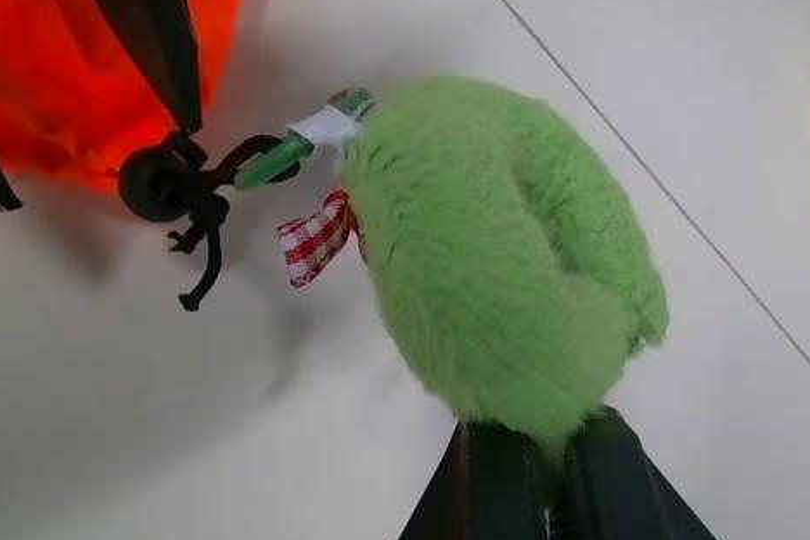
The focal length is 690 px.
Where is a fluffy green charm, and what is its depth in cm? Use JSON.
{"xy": [521, 291], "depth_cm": 7.9}
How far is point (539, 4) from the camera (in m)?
0.295
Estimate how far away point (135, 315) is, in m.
0.171
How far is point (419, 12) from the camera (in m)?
0.258
